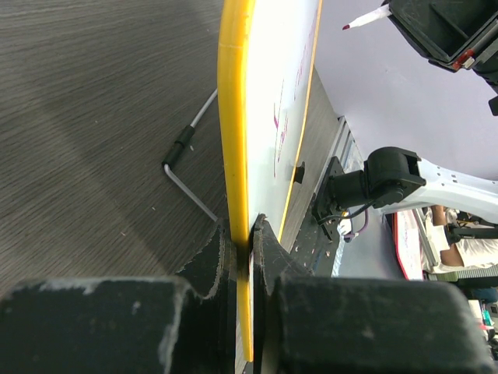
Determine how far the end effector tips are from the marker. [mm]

approx. 263 mm

